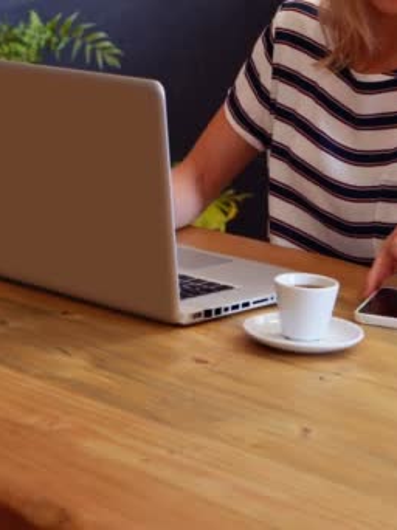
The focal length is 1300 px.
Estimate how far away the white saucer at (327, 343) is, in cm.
135.4
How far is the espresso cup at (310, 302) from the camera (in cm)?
132.7
